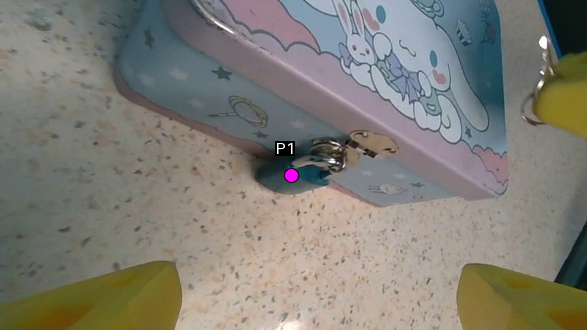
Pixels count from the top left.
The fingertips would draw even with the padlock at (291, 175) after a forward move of 7.7 centimetres.
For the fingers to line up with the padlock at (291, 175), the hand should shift 1.2 centimetres left.
